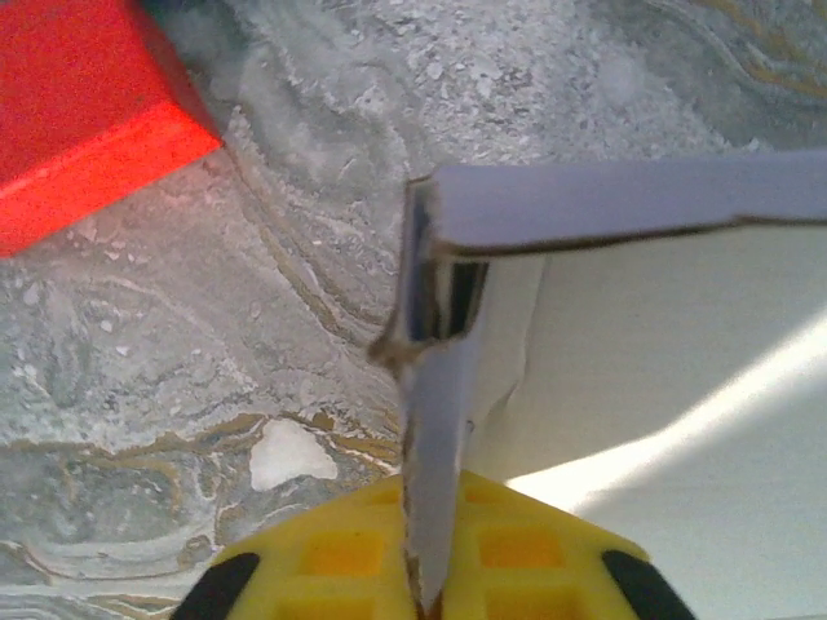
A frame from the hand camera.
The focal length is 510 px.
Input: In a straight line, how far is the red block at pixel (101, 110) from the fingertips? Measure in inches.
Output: 3.6 inches
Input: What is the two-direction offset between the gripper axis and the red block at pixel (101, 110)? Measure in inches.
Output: left by 2.3 inches and up by 2.6 inches
